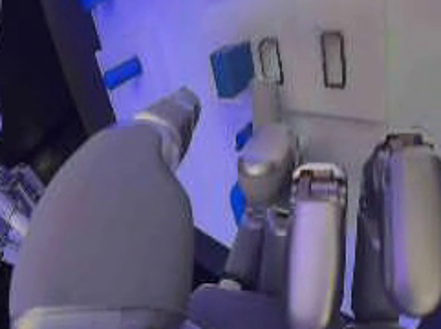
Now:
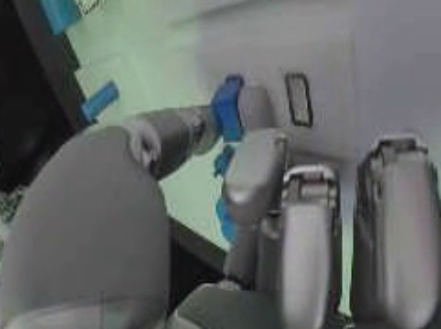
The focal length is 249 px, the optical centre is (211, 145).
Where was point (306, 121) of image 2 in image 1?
[339, 82]
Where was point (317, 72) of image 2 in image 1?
[352, 31]
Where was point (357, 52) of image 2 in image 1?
[388, 13]
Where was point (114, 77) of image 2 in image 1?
[138, 52]
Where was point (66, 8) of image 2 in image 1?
out of view
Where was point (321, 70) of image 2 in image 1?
[356, 29]
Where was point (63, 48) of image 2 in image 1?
[87, 24]
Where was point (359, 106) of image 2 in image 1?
[389, 69]
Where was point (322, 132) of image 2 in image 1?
[353, 94]
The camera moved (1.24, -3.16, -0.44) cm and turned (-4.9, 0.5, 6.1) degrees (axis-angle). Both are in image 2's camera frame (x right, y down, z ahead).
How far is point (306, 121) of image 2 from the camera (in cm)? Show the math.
In image 1: (339, 82)
Lens distortion: too large to triangulate
Estimated depth ≈ 11.6 cm
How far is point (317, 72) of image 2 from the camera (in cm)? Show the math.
In image 1: (352, 31)
Lens distortion: too large to triangulate
Estimated depth ≈ 10.0 cm
